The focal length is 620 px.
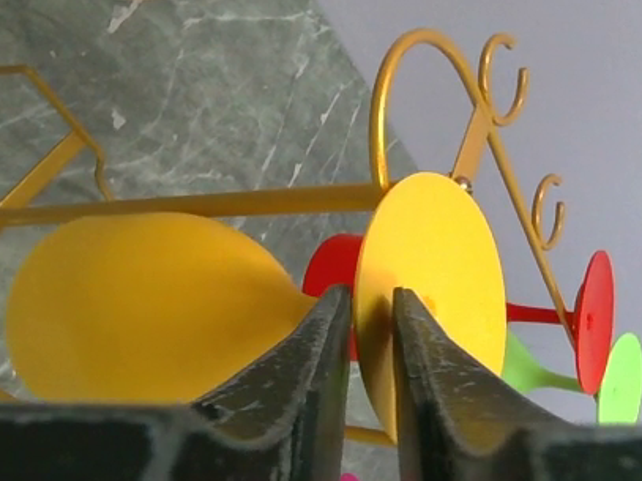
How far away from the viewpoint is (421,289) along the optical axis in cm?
15.7

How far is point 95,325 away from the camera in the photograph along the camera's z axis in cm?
19.3

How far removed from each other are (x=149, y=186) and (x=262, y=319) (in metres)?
0.338

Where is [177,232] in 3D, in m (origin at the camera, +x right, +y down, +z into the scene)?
(-0.046, -0.003, 0.203)

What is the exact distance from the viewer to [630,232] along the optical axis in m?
0.750

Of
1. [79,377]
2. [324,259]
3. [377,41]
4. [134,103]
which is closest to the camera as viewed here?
[79,377]

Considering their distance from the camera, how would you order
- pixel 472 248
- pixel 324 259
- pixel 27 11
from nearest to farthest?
1. pixel 472 248
2. pixel 324 259
3. pixel 27 11

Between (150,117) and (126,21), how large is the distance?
0.244ft

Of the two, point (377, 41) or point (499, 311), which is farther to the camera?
point (377, 41)

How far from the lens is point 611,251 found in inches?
31.33

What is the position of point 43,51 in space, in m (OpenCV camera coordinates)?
(-0.188, -0.129, 0.432)

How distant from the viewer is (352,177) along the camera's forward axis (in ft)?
2.340

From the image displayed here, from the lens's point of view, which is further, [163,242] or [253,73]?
[253,73]

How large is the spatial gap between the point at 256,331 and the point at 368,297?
58 millimetres

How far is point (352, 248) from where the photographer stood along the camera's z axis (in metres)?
0.383

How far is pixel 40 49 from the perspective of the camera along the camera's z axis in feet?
1.410

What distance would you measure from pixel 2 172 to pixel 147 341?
28.1cm

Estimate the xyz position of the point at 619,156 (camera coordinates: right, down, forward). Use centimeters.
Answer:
(33.3, -9.3, 65.8)

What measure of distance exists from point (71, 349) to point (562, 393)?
0.977 m

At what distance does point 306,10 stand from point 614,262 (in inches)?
20.66

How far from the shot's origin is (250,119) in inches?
23.02

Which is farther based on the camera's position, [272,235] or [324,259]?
[272,235]

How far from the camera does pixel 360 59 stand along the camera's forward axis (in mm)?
708
